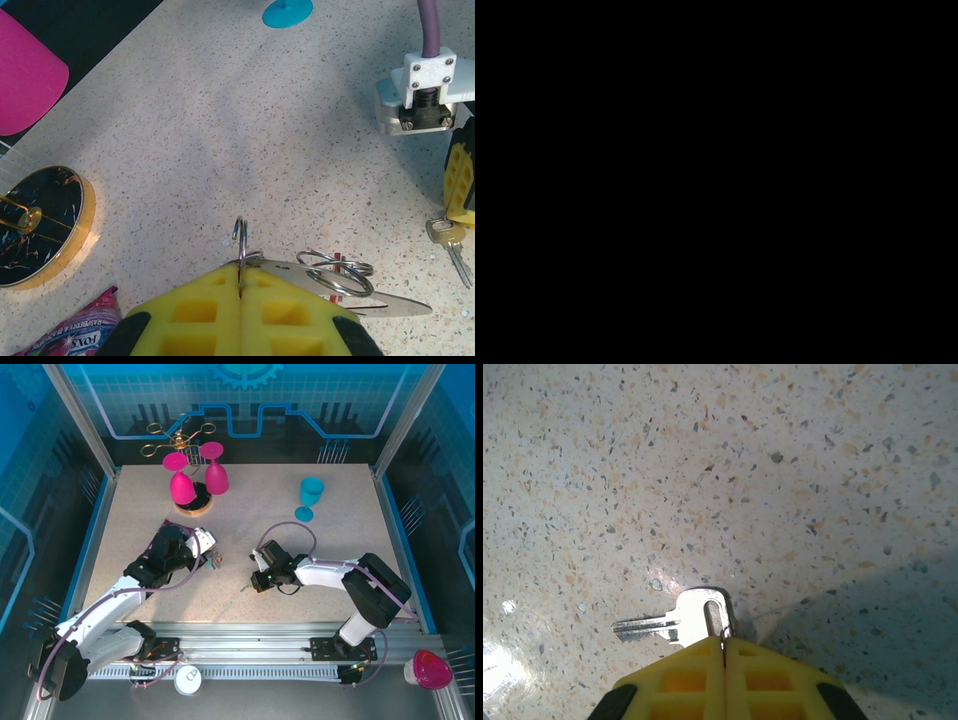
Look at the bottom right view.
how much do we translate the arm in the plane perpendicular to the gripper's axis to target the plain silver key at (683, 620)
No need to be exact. left 15 mm; up 1 mm
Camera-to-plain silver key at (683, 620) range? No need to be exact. 105 mm
